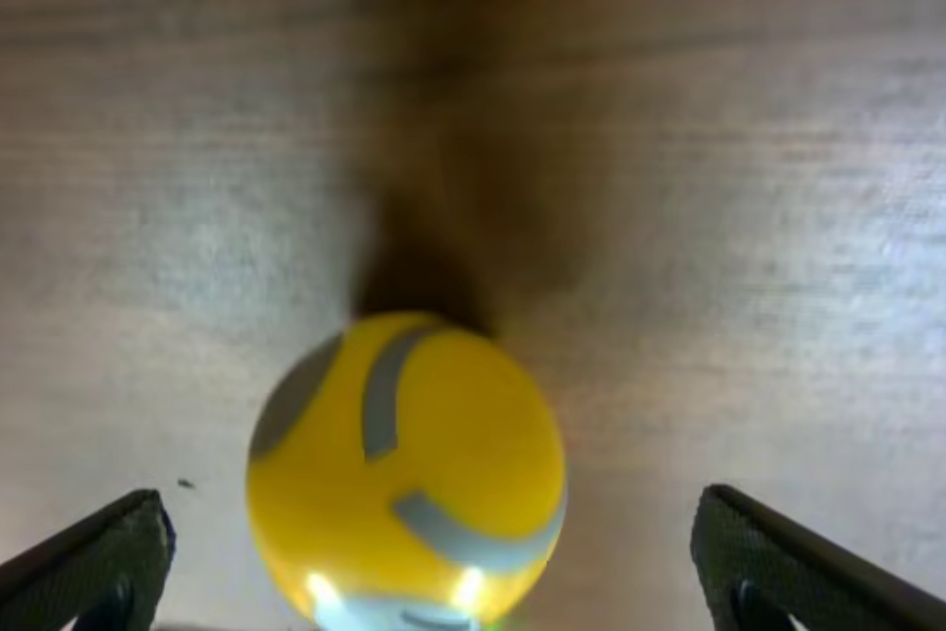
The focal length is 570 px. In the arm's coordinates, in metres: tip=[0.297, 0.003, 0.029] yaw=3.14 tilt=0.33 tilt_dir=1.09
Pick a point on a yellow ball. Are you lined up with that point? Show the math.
Yellow ball: at (409, 481)
Where the gripper would land: (462, 347)
Offset right in the image ≈ -0.003 m
Offset up in the image ≈ 0.018 m, after correcting for the viewing angle (in raw pixels, the point is below the landing spot)
Image right, in the arm's axes = (cos(yaw), sin(yaw)) = (cos(3.14), sin(3.14)) = (-1.000, 0.002)
Image up, in the arm's axes = (-sin(yaw), cos(yaw)) = (-0.002, -1.000)
Move = offset right × image right + offset up × image up = -0.003 × (-1.000, 0.002) + 0.018 × (-0.002, -1.000) = (0.003, -0.018) m
Goal = tip + move = (0.297, 0.003) + (0.003, -0.018) = (0.300, -0.015) m
Length of the move = √(0.003² + (-0.018)²) = 0.018 m
Lined up (within 0.02 m)? 0.018 < 0.02, so yes
